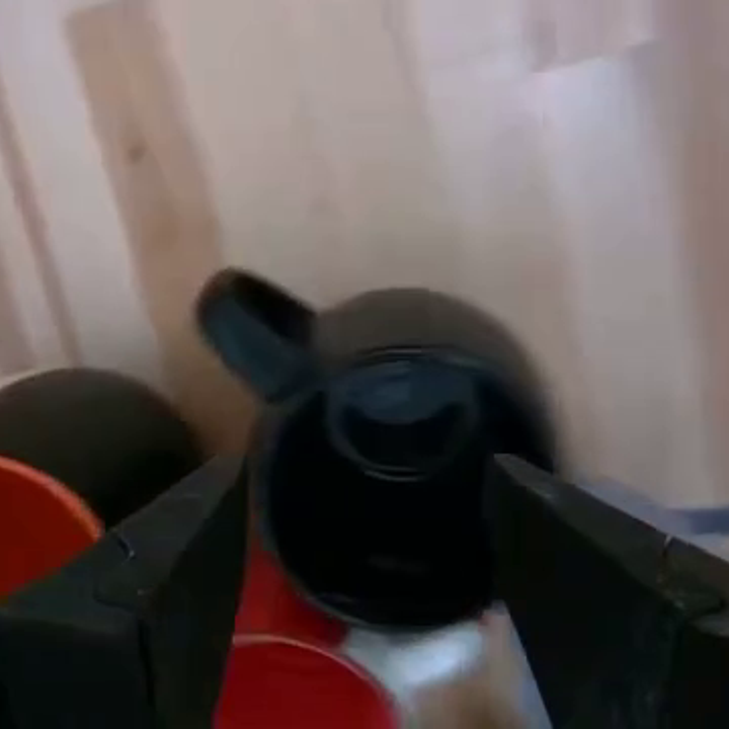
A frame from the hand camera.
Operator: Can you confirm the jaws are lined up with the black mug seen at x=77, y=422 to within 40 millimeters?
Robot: No.
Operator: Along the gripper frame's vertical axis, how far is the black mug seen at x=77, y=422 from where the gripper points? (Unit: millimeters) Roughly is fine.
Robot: Down: 43 millimeters.
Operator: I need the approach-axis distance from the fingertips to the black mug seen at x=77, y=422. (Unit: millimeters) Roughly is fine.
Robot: Around 114 millimeters.
